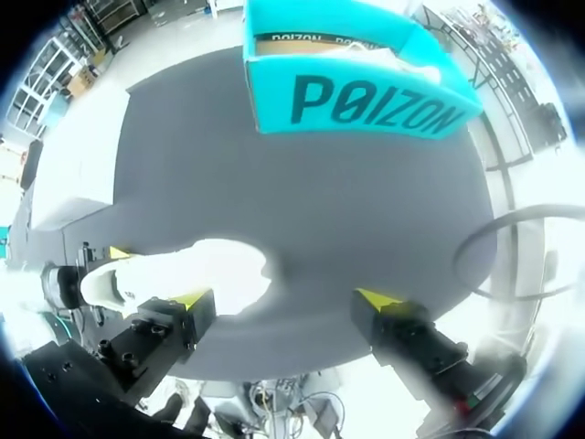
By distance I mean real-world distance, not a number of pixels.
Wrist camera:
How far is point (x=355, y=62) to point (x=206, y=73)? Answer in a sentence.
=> Measured point to point, point (x=355, y=62) and point (x=206, y=73) are 12.8 inches apart.
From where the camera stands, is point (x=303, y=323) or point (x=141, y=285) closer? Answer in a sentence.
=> Point (x=303, y=323) and point (x=141, y=285) differ in depth, and the closer of them is point (x=141, y=285).
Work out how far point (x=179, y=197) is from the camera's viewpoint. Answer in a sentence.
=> Judging by eye, point (x=179, y=197) is 10.8 inches from the camera.
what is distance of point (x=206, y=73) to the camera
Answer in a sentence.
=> Looking through the camera, point (x=206, y=73) is about 11.7 inches away.
